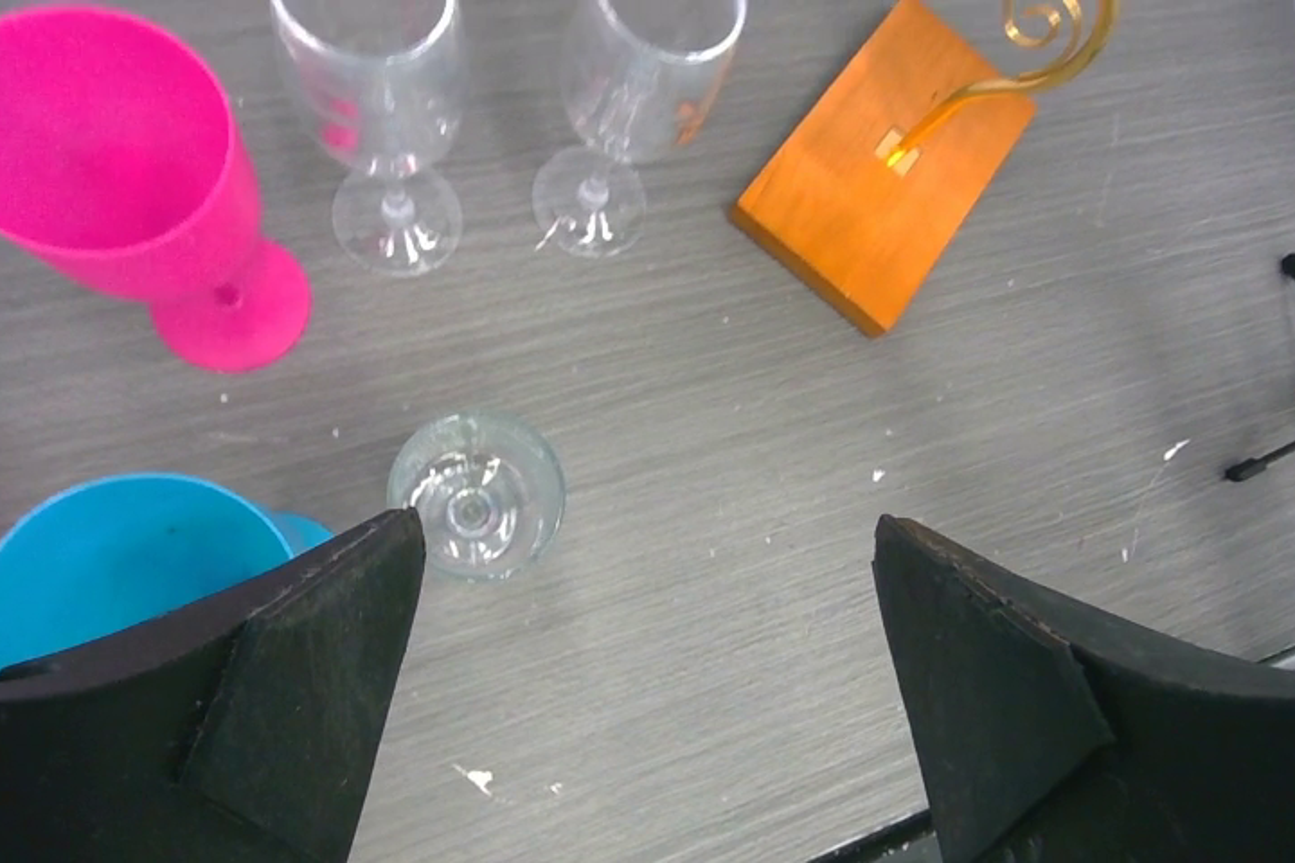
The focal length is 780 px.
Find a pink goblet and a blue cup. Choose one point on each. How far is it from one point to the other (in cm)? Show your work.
Pink goblet: at (85, 151), depth ≈ 28.3 cm
Blue cup: at (142, 540), depth ≈ 26.5 cm
Difference across the image ≈ 14.5 cm
Depth difference = 28.3 - 26.5 = 1.8 cm
Straight-line distance = sqrt(difference across the image^2 + depth difference^2) = sqrt(14.5^2 + 1.8^2) = 14.6 cm
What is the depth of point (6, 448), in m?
0.358
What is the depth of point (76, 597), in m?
0.245
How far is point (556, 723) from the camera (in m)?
0.399
